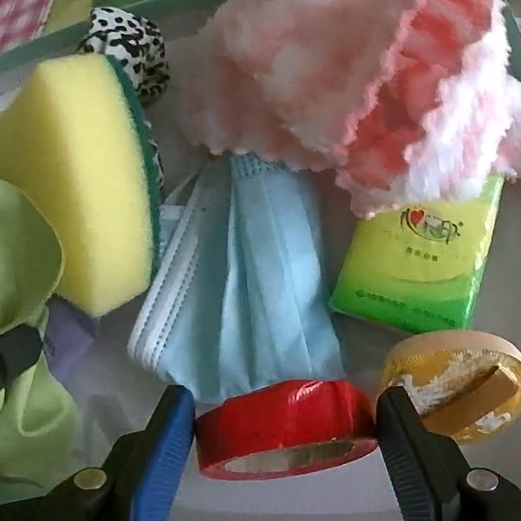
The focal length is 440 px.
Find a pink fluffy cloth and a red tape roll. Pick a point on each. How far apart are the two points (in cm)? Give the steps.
Pink fluffy cloth: pixel (349, 68), depth ≈ 10.0 cm
Red tape roll: pixel (298, 425), depth ≈ 10.4 cm
Difference across the image ≈ 9.0 cm
Depth difference = 10.4 − 10.0 = 0.4 cm
Distance = √(difference across the image² + depth difference²) = √(9.0² + 0.4²) = 9.0 cm
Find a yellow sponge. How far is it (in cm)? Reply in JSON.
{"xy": [68, 142], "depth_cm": 10.2}
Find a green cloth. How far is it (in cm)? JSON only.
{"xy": [13, 251], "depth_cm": 12.1}
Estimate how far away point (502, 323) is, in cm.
14.8
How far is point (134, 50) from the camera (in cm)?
14.7
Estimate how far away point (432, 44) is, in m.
0.08
